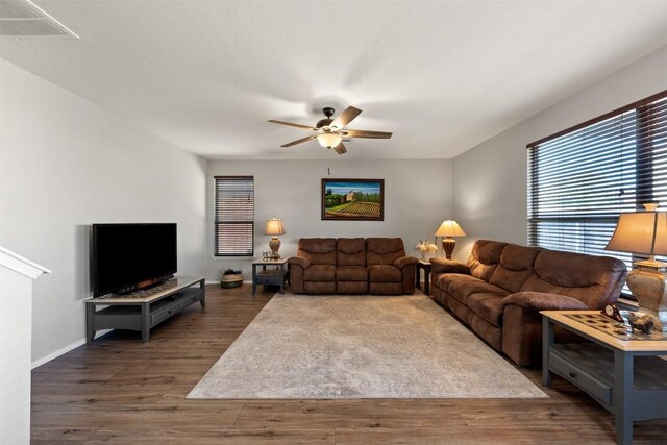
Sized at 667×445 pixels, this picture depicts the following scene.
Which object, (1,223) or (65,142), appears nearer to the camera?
(1,223)

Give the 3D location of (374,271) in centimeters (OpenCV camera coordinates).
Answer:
(71, 85, 467)

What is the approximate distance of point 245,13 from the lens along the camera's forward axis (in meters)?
1.67

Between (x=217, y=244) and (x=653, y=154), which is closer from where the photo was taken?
(x=653, y=154)

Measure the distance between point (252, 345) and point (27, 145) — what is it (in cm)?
269

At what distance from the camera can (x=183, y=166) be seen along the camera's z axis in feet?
15.5

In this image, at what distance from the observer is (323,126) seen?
2918 mm

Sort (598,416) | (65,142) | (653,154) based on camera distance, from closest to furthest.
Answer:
(598,416), (653,154), (65,142)

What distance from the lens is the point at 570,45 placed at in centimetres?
194

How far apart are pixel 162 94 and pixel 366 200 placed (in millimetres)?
3885

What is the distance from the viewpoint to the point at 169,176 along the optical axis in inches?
170

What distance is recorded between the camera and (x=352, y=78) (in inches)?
94.0

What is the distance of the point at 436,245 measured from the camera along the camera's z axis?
5.45 meters

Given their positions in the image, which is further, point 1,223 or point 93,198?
point 93,198

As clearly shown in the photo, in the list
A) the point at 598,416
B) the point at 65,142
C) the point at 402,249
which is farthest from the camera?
the point at 402,249

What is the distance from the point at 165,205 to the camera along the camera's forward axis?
13.9ft

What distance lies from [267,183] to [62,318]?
12.1 feet

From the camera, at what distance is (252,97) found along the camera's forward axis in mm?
2754

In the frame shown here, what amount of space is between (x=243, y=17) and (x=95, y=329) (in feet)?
11.0

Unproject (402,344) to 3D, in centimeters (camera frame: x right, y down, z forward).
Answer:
(71, 126, 278)

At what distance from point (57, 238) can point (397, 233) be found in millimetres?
5033

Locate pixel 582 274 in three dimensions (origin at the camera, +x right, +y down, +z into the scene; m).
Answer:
(2.22, 0.47, 2.41)

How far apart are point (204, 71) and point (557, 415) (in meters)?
3.66
